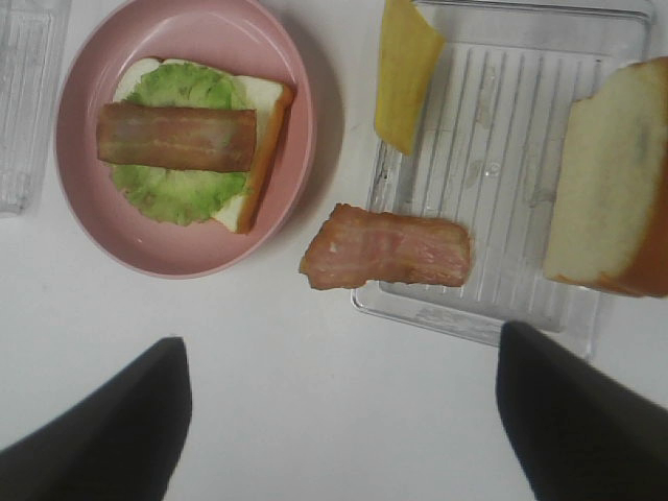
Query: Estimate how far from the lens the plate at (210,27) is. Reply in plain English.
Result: Somewhere near 38.4 cm.
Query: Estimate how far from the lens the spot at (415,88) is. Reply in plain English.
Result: Somewhere near 32.7 cm.
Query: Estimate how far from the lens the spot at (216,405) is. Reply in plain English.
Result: Somewhere near 38.5 cm.
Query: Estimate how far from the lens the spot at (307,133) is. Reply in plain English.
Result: Somewhere near 34.8 cm.
